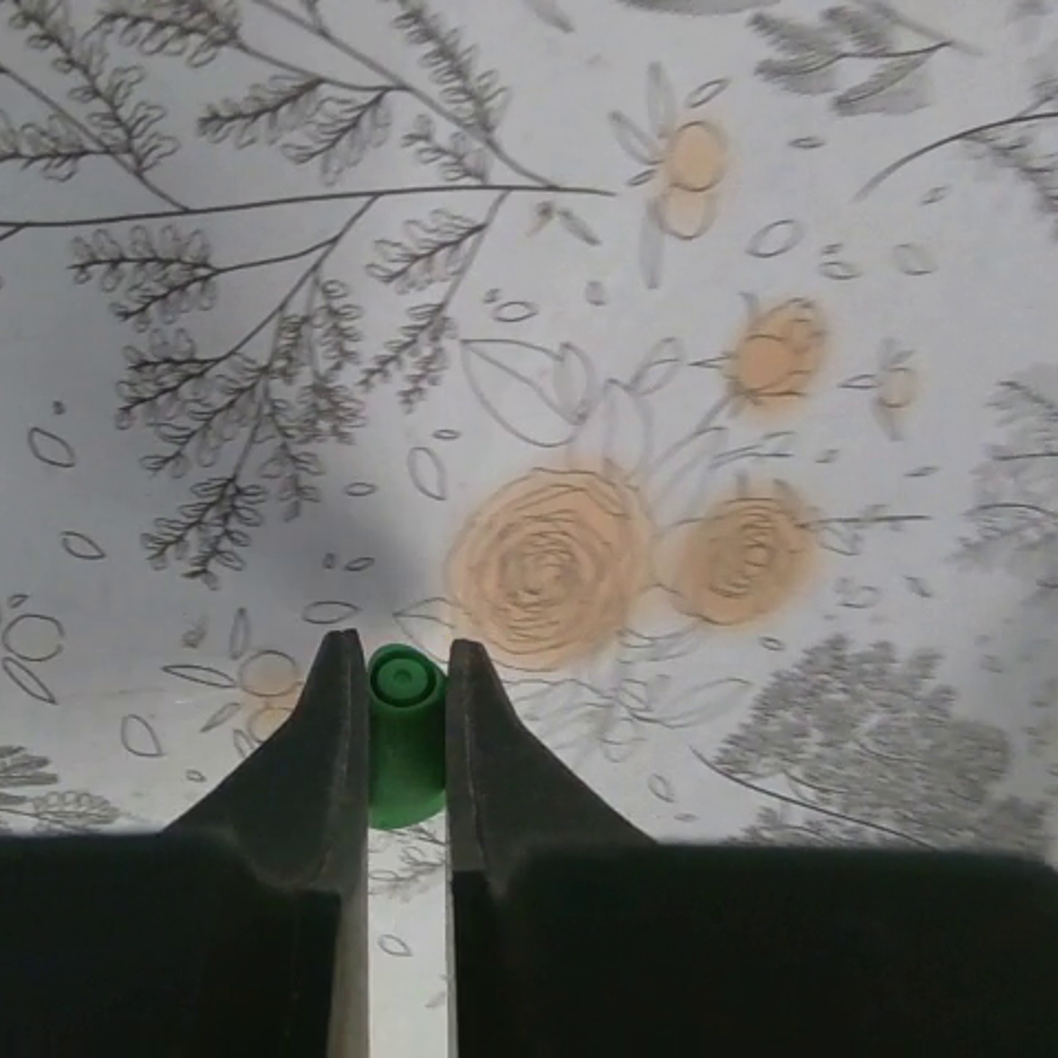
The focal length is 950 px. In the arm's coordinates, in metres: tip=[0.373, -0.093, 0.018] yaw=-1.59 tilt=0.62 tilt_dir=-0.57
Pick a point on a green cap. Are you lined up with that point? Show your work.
Green cap: pixel (404, 673)
Spot straight below the gripper: (393, 626)
Gap right in the image ≈ -0.006 m
Gap up in the image ≈ 0.004 m
Image right, in the arm's axes = (cos(yaw), sin(yaw)) = (cos(-1.59), sin(-1.59)) = (-0.019, -1.000)
Image up, in the arm's axes = (-sin(yaw), cos(yaw)) = (1.000, -0.019)
Move = gap right × image right + gap up × image up = -0.006 × (-0.019, -1.000) + 0.004 × (1.000, -0.019) = (0.004, 0.006) m
New position = tip + move = (0.373, -0.093) + (0.004, 0.006) = (0.377, -0.087) m
Length of the move = √(0.004² + 0.006²) = 0.007 m
Lined up (within 0.02 m)? 0.007 < 0.02, so yes
